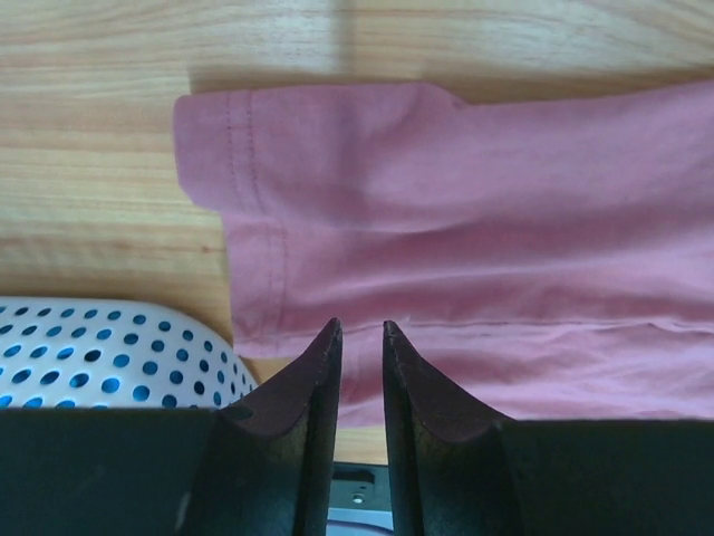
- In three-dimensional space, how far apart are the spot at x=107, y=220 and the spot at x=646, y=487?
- 0.200 metres
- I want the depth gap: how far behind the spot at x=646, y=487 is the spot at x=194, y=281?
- 0.177 metres
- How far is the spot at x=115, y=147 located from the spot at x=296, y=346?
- 0.104 metres
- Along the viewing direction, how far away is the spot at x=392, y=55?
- 0.126 metres
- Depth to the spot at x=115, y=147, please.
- 0.154 metres
